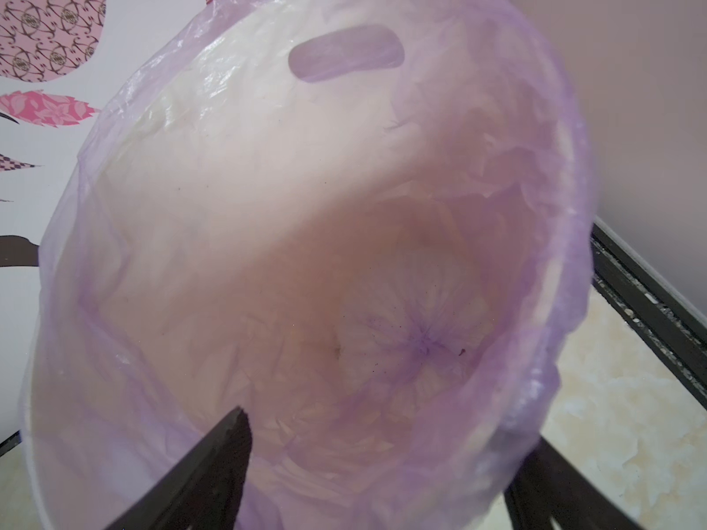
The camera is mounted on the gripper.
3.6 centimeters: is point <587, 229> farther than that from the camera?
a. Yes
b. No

a.

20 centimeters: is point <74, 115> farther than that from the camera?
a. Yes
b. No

a.

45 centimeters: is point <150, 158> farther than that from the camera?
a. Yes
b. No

b.

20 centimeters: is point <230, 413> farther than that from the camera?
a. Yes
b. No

b.

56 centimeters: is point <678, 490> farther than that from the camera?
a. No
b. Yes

a.

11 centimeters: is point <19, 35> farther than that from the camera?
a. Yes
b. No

a.

